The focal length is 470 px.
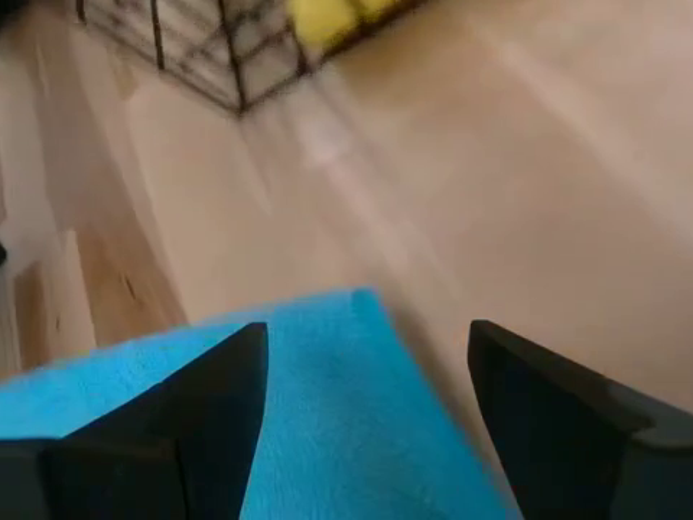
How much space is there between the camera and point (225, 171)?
182 millimetres

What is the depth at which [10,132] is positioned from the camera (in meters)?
0.27

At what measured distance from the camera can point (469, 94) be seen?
148 millimetres

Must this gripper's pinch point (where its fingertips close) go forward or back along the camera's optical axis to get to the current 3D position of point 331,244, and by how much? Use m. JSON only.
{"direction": "forward", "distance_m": 0.043}

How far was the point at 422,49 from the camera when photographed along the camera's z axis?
0.16 metres

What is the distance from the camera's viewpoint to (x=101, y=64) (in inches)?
9.65

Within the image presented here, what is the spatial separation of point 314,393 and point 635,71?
125 millimetres

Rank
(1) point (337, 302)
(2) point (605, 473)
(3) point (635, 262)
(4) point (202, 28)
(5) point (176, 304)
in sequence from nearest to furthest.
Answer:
(2) point (605, 473)
(3) point (635, 262)
(1) point (337, 302)
(5) point (176, 304)
(4) point (202, 28)

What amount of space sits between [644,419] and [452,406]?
62 mm

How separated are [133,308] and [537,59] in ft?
0.54

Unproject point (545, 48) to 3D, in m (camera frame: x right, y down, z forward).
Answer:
(0.059, -0.063, 0.142)

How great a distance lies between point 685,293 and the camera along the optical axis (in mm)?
109

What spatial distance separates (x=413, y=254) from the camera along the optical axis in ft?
0.46

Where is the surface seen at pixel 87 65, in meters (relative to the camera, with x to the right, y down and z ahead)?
(-0.143, -0.107, 0.251)

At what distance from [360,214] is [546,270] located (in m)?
0.06

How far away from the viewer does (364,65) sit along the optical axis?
0.555 feet

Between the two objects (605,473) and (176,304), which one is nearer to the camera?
(605,473)

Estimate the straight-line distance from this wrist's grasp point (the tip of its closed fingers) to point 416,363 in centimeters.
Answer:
2.6

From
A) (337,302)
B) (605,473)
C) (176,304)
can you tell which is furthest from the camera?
(176,304)

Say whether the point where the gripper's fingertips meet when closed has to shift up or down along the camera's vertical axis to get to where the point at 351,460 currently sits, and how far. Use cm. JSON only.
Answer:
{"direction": "down", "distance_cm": 3.5}

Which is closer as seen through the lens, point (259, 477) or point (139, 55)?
point (259, 477)

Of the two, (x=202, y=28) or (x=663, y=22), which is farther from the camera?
(x=202, y=28)

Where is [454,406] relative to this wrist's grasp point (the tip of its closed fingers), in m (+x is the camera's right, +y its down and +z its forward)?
(0.022, 0.019, 0.013)

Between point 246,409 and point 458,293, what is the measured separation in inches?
2.73

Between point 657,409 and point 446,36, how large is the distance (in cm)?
13.3

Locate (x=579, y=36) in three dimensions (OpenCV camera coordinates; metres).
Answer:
(0.068, -0.065, 0.139)

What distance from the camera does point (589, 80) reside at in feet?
0.44
